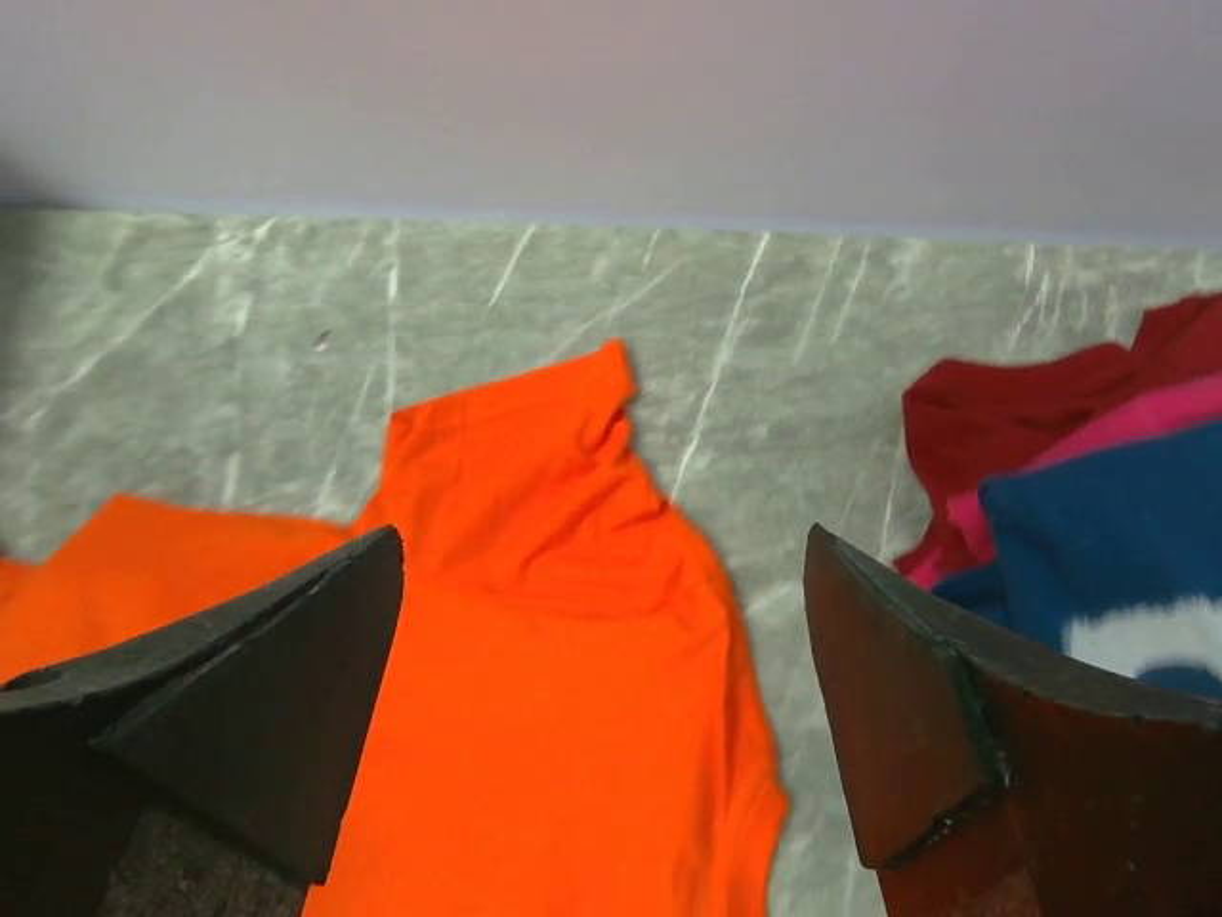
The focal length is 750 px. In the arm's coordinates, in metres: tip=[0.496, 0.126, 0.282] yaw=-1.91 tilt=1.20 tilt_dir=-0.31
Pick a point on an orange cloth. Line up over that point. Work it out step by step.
Orange cloth: at (569, 759)
Where the gripper would land: (659, 646)
Error right in the picture ≈ -0.047 m
Error up in the picture ≈ -0.056 m
Picture right, in the arm's axes = (cos(yaw), sin(yaw)) = (cos(-1.91), sin(-1.91)) = (-0.333, -0.943)
Picture up, in the arm's axes = (-sin(yaw), cos(yaw)) = (0.943, -0.333)
Move = error right · picture right + error up · picture up = -0.047 · (-0.333, -0.943) + (-0.056) · (0.943, -0.333) = (-0.037, 0.063) m
Goal = tip + move = (0.496, 0.126) + (-0.037, 0.063) = (0.459, 0.189) m
Length of the move = √((-0.037)² + 0.063²) = 0.073 m
Lined up to begin with (within 0.02 m)? 0.073 ≥ 0.02, so no
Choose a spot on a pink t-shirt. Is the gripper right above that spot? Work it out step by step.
Pink t-shirt: at (1159, 411)
Where the gripper would land: (659, 646)
Error right in the picture ≈ 0.225 m
Error up in the picture ≈ 0.092 m
Picture right, in the arm's axes = (cos(yaw), sin(yaw)) = (cos(-1.91), sin(-1.91)) = (-0.333, -0.943)
Picture up, in the arm's axes = (-sin(yaw), cos(yaw)) = (0.943, -0.333)
Move = error right · picture right + error up · picture up = 0.225 · (-0.333, -0.943) + 0.092 · (0.943, -0.333) = (0.012, -0.243) m
Goal = tip + move = (0.496, 0.126) + (0.012, -0.243) = (0.508, -0.117) m
Length of the move = √(0.012² + (-0.243)²) = 0.243 m
Lined up (within 0.02 m)? 0.243 ≥ 0.02, so no
